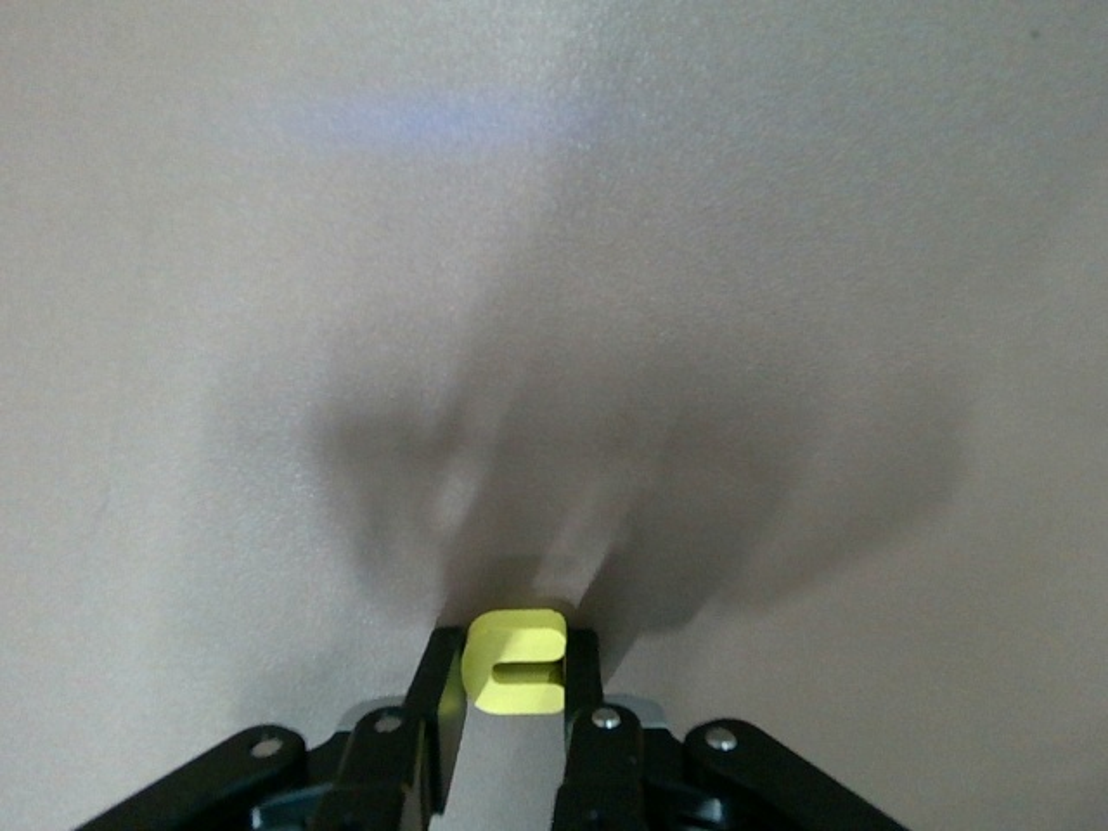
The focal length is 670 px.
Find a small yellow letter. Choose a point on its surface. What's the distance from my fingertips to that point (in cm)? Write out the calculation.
Where the fingertips would meet: pixel (513, 662), depth ≈ 16.4 cm
Small yellow letter: pixel (518, 665), depth ≈ 15.3 cm
Forward = object depth − fingertip depth = 15.3 − 16.4 = -1.1 cm
Right of the fingertips ≈ 0.2 cm
Down from the fingertips ≈ -0.3 cm
Straight-line distance = √(forward² + right² + down²) = √((-1.1)² + 0.2² + (-0.3)²) = 1.2 cm
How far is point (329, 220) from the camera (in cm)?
12.9
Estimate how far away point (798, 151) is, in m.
0.12
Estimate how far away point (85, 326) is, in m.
0.14
